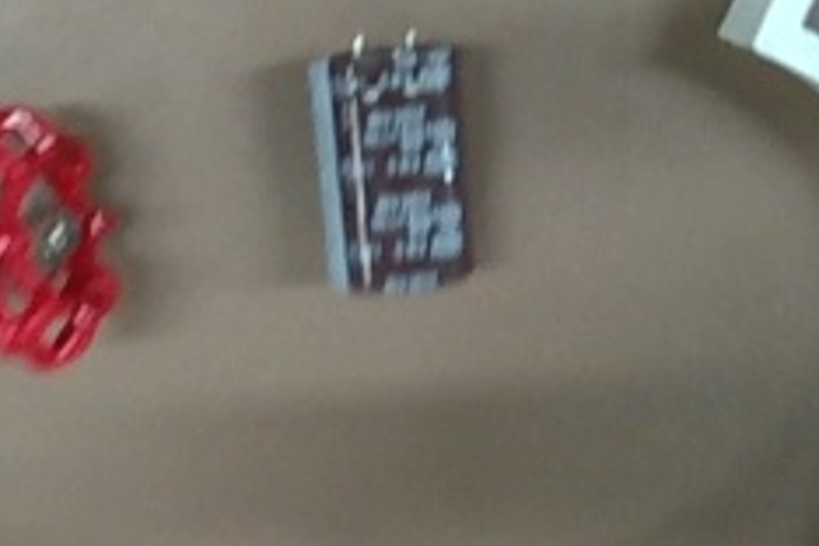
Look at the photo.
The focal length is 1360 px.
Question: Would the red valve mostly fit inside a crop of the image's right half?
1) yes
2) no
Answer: 2

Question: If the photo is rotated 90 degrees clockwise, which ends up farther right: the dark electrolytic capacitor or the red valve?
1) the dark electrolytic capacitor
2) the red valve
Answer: 1

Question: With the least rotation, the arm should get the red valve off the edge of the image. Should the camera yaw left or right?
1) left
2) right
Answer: 2

